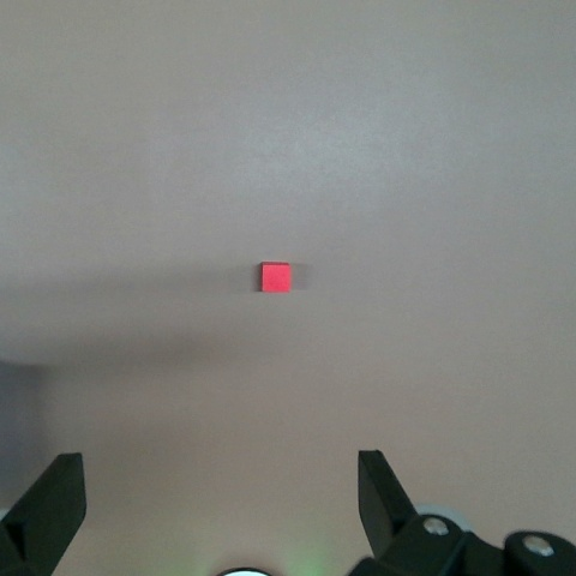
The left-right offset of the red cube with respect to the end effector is 1.8 inches to the right.
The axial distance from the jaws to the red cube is 17.6 inches.
